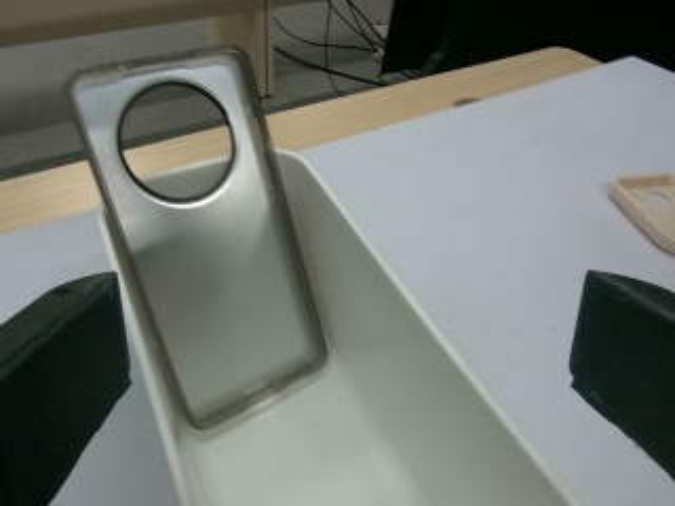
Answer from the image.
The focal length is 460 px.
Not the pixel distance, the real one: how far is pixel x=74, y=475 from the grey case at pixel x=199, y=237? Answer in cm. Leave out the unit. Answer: 12.3
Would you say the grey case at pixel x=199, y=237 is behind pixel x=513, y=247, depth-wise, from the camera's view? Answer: No
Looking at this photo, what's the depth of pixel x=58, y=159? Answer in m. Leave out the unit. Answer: 1.413
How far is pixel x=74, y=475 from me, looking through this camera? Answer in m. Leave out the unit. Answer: 0.201
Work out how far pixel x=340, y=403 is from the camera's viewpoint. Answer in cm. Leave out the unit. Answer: 23.5
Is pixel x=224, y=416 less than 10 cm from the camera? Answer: No
